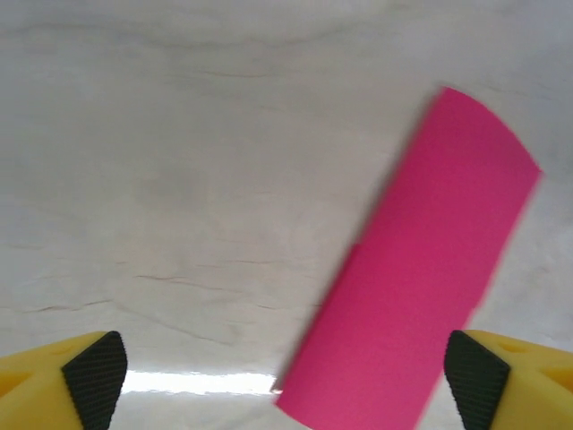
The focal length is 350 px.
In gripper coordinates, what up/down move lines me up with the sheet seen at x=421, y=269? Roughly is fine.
4 cm down
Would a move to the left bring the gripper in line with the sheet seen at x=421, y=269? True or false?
false
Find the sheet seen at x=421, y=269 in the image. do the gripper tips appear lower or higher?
lower
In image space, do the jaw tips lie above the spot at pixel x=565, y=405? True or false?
true
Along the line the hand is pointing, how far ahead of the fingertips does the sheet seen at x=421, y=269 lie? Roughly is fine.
about 10 cm
